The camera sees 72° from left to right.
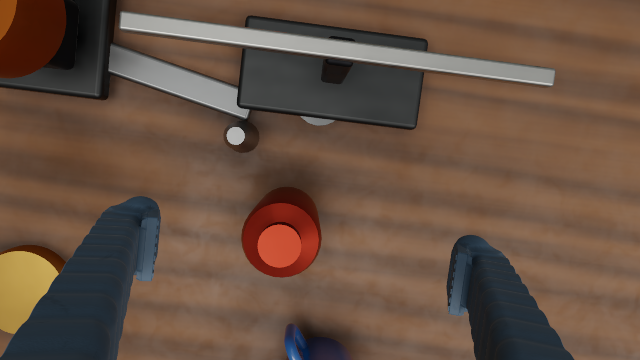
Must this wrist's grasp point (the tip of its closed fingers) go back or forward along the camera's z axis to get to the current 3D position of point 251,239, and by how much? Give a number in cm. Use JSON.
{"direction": "forward", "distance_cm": 8.4}

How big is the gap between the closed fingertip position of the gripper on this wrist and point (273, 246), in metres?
0.07

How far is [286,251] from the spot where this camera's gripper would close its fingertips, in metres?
0.07

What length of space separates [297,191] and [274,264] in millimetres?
124

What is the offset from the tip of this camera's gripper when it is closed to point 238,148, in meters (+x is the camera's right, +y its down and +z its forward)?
(-0.073, -0.079, 0.151)

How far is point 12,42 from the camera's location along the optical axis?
347 millimetres

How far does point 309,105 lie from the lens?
0.48 m

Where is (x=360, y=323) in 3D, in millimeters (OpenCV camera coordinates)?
(47, 168, 520)

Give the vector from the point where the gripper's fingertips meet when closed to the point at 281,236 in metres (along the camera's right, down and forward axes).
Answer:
(-0.022, -0.001, 0.066)

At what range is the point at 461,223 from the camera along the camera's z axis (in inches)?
20.26

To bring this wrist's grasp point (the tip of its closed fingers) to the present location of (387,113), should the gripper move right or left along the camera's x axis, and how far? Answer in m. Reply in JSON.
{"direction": "right", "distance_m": 0.083}

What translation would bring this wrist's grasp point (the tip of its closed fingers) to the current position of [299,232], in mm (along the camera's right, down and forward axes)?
(-8, -2, 81)

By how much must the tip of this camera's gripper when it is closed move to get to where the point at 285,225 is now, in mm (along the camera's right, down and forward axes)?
(-19, -10, 66)

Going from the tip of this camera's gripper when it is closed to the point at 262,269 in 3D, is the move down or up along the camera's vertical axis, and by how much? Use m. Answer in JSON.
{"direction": "down", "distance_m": 0.031}

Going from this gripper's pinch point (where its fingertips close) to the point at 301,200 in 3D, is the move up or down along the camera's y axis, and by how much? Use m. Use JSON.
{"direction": "up", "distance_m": 0.028}

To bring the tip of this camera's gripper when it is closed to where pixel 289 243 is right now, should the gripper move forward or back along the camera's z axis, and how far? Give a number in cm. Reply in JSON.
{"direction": "forward", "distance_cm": 6.7}

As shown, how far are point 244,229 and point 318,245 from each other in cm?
6.6

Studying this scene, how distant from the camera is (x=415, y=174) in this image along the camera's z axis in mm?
508

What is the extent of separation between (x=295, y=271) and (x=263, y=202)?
67 mm

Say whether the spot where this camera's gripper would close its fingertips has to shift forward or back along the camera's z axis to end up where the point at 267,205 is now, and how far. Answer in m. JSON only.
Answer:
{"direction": "forward", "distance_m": 0.086}
